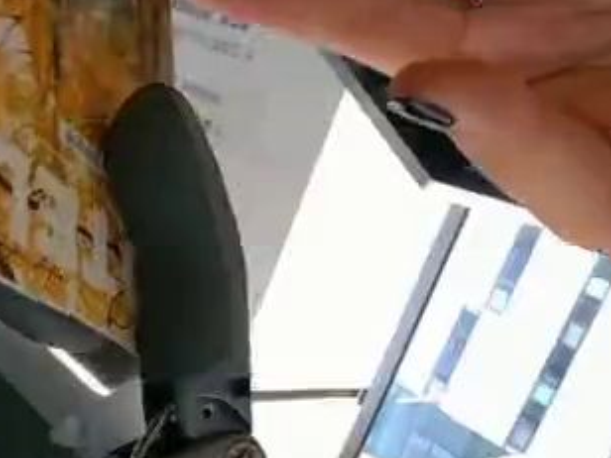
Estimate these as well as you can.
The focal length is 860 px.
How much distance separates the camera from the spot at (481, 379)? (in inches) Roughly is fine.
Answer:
~154 inches
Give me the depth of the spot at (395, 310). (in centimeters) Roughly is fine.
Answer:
~387 centimeters
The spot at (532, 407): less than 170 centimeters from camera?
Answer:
no
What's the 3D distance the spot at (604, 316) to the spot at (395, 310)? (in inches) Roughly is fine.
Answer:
~33 inches
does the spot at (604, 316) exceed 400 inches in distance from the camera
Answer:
no
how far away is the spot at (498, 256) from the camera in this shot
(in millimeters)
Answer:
~3935 millimeters
